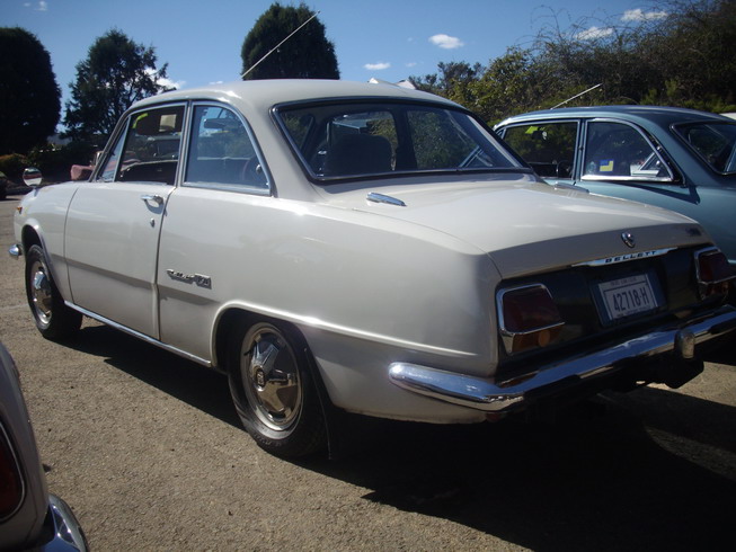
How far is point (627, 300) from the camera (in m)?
2.363
